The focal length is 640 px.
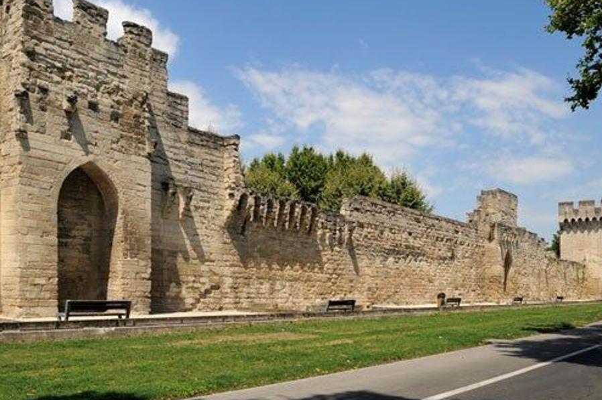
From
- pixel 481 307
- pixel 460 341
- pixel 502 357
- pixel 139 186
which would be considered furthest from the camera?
pixel 481 307

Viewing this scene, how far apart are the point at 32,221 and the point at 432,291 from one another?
958 inches

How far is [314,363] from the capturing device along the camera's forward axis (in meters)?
10.3

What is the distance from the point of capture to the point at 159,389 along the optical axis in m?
7.70

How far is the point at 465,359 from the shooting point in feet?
37.9

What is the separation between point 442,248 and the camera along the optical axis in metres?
36.8

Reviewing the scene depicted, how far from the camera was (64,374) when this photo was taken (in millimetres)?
8612

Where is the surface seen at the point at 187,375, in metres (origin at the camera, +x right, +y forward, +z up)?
(-1.57, 8.83, -2.43)

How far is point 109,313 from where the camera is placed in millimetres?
15703

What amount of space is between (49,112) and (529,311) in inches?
923

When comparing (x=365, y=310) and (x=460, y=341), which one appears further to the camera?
(x=365, y=310)

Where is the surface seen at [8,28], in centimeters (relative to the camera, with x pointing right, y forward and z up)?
(-792, 1726, 465)

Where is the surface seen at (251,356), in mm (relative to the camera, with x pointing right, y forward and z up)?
(-855, 11093, -2708)

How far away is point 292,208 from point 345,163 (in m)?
34.2

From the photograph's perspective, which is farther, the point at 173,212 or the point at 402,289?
the point at 402,289

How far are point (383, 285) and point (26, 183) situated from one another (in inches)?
760

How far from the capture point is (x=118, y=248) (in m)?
19.1

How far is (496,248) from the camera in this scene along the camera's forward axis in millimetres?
42064

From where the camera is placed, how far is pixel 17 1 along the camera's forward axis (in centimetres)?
1707

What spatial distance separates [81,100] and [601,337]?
607 inches

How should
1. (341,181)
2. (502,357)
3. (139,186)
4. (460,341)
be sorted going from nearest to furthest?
(502,357) → (460,341) → (139,186) → (341,181)

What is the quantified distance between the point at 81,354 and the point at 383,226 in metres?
22.4

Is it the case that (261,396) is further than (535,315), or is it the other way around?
(535,315)
